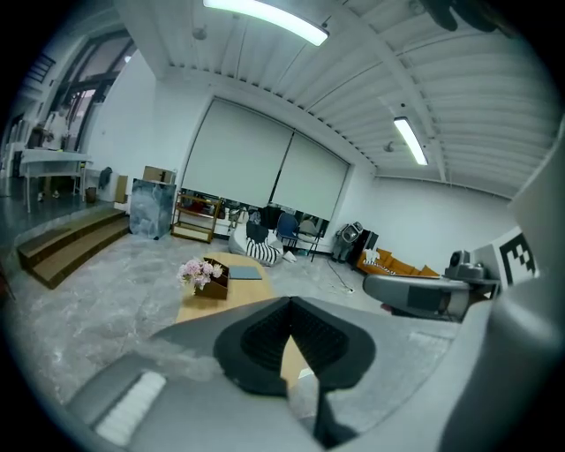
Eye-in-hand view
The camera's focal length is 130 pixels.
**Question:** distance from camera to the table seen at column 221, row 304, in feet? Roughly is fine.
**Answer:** Approx. 2 ft

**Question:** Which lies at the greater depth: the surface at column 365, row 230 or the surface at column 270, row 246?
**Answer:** The surface at column 365, row 230

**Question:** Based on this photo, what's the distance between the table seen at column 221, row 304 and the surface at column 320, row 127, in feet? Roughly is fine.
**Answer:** Approx. 10 ft

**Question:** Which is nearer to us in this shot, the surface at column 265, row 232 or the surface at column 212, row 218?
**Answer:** The surface at column 212, row 218

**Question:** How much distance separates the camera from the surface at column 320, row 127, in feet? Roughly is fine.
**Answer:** Approx. 7 ft

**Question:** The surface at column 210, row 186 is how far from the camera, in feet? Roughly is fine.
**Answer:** Approx. 7 ft

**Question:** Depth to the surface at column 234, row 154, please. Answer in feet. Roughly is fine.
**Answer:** Approx. 7 ft

